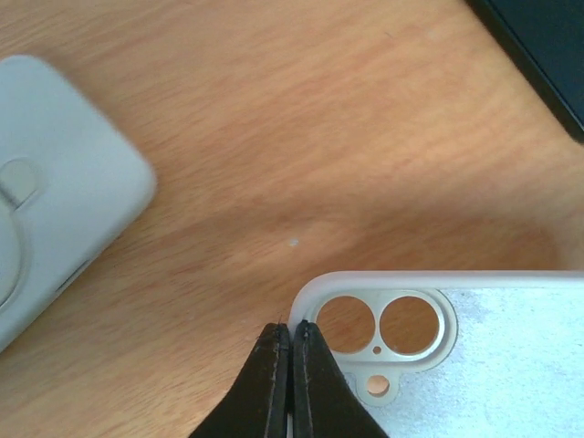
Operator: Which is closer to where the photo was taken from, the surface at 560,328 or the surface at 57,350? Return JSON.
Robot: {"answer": "surface at 560,328"}
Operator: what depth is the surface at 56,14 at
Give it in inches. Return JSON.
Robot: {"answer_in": 5.7}
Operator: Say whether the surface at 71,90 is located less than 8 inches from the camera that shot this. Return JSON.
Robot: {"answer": true}
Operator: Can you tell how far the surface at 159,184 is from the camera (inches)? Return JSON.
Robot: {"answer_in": 5.7}
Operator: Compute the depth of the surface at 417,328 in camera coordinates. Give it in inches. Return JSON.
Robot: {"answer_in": 5.7}
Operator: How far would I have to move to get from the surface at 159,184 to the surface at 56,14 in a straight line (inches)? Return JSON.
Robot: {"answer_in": 3.2}
